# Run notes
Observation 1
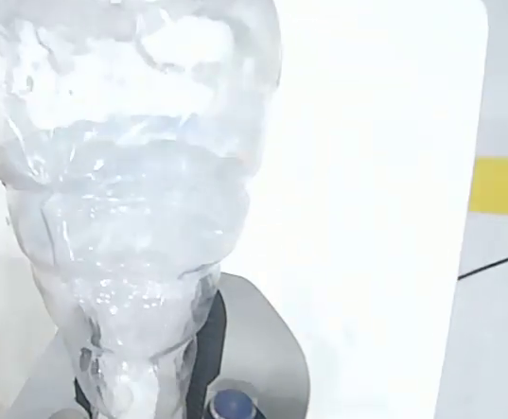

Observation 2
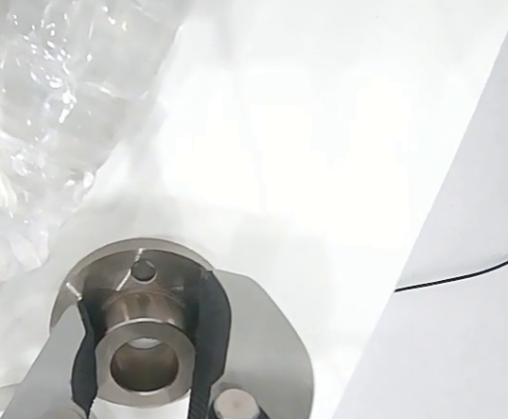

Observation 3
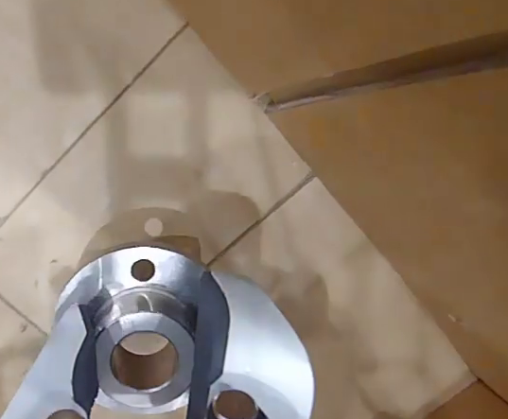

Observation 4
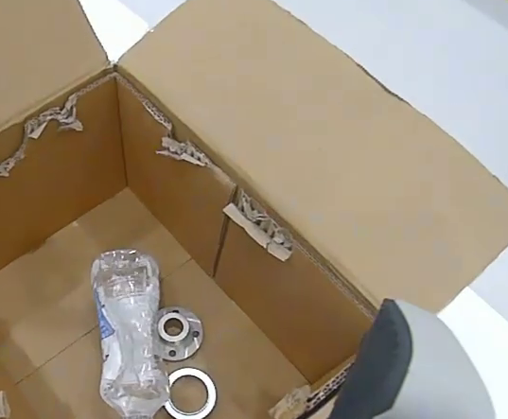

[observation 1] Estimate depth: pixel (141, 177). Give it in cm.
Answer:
8.5 centimeters
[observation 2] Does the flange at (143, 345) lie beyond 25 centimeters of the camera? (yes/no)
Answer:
no
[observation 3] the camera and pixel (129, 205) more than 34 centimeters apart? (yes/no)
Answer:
no
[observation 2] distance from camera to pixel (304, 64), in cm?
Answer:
11.8 centimeters
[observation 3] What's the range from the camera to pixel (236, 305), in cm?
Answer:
10.5 centimeters
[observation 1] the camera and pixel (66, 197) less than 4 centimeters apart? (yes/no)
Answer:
no
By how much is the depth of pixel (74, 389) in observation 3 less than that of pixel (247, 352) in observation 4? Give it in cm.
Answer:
34.1 centimeters
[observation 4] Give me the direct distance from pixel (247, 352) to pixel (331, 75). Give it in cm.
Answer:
24.9 centimeters
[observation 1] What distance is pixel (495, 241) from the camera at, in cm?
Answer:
84.8 centimeters
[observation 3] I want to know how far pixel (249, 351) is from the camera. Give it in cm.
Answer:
8.9 centimeters
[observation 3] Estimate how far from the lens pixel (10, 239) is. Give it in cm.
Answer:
15.2 centimeters
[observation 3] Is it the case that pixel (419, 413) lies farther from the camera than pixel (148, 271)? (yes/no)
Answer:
yes
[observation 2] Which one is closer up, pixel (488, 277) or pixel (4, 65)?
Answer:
pixel (4, 65)
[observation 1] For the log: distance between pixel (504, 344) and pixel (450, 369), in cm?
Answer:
9.7 centimeters
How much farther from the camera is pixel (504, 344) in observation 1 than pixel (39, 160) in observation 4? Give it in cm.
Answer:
44.5 centimeters
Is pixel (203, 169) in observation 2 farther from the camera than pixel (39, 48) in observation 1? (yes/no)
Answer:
yes
